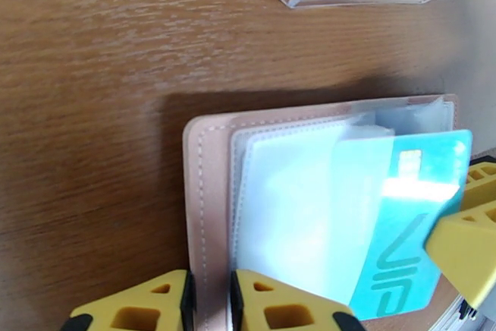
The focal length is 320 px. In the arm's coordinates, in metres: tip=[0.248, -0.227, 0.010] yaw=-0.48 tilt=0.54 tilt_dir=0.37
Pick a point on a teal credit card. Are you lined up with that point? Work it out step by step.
Teal credit card: pixel (412, 222)
Spot straight below the gripper: (223, 276)
Offset right in the image ≈ 0.065 m
Offset up in the image ≈ 0.011 m
Image right, in the arm's axes = (cos(yaw), sin(yaw)) = (cos(-0.48), sin(-0.48)) = (0.887, -0.462)
Image up, in the arm's axes = (-sin(yaw), cos(yaw)) = (0.462, 0.887)
Move = offset right × image right + offset up × image up = 0.065 × (0.887, -0.462) + 0.011 × (0.462, 0.887) = (0.063, -0.020) m
New position = tip + move = (0.248, -0.227) + (0.063, -0.020) = (0.311, -0.247) m
Length of the move = √(0.063² + (-0.020)²) = 0.066 m
Lined up (within 0.02 m)? 0.066 ≥ 0.02, so no
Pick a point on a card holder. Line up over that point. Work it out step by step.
Card holder: pixel (197, 184)
Spot straight below the gripper: (223, 276)
Offset right in the image ≈ -0.009 m
Offset up in the image ≈ 0.032 m
Image right, in the arm's axes = (cos(yaw), sin(yaw)) = (cos(-0.48), sin(-0.48)) = (0.887, -0.462)
Image up, in the arm's axes = (-sin(yaw), cos(yaw)) = (0.462, 0.887)
Move = offset right × image right + offset up × image up = -0.009 × (0.887, -0.462) + 0.032 × (0.462, 0.887) = (0.007, 0.033) m
New position = tip + move = (0.248, -0.227) + (0.007, 0.033) = (0.255, -0.194) m
Length of the move = √(0.007² + 0.033²) = 0.034 m
Already lined up (within 0.02 m)? 0.034 ≥ 0.02, so no
